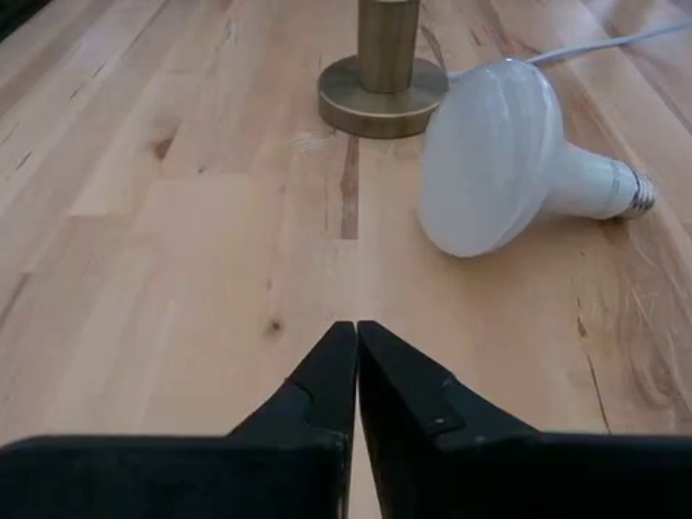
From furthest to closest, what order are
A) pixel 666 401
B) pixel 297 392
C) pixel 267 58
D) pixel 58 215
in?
pixel 267 58 > pixel 58 215 > pixel 666 401 > pixel 297 392

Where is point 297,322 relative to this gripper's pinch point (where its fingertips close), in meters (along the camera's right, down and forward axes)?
(-0.027, 0.010, 0.114)

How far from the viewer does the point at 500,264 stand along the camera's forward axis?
0.250 meters

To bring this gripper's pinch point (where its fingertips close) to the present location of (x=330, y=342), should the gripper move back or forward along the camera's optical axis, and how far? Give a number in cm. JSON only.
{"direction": "back", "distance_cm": 1.8}

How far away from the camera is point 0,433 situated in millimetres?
184

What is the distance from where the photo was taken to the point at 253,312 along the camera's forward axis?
0.227 meters

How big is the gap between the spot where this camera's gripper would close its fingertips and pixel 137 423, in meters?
0.129

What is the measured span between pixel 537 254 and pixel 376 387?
0.643 ft

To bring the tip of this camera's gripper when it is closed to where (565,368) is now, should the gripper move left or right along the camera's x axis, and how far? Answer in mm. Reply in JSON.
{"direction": "right", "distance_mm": 93}

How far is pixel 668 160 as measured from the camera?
309 millimetres

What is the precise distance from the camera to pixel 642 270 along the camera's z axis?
24.7 centimetres

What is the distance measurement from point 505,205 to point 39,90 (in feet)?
1.281

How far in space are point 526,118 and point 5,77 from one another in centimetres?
43.9

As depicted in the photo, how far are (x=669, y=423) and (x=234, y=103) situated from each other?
1.088ft

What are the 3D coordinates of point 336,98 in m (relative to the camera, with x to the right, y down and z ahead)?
(-0.007, -0.115, 0.336)

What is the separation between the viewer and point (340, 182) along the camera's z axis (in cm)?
29.4

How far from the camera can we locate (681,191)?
28.9cm

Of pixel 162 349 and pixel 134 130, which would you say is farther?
pixel 134 130

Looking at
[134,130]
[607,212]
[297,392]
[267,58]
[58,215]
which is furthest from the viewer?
[267,58]

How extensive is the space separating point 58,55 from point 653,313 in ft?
1.672

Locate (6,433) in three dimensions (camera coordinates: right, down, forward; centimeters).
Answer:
(-14.2, 7.3, 18.4)

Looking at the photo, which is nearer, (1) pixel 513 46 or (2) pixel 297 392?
(2) pixel 297 392

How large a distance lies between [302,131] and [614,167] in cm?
19.5

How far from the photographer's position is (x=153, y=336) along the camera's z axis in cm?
21.7

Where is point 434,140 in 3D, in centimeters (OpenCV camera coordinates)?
(4.5, -6.1, 24.2)

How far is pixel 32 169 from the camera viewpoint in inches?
12.01

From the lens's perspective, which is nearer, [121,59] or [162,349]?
[162,349]
